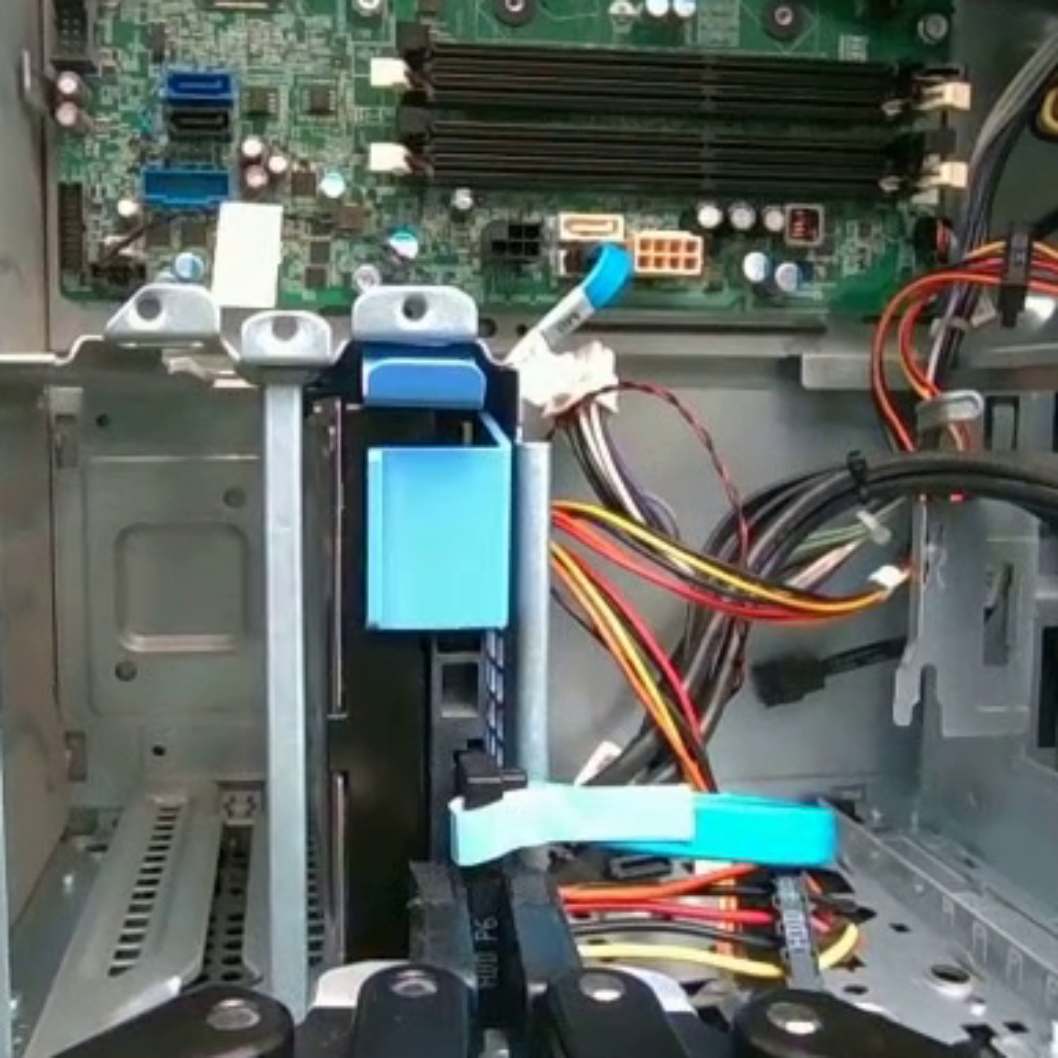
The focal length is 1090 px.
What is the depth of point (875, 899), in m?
0.273
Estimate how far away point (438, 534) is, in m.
0.154
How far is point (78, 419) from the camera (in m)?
0.295
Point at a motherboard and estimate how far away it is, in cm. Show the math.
Location: (465, 56)
Edge pixels: (45, 72), (946, 72)
Size in pixels = 946 - 45 = 901 px
Actual size ≈ 23.6 cm
Distance from the camera = focal length × actual size / size in pixels = 1090 × 23.6 / 901 = 28.6 cm
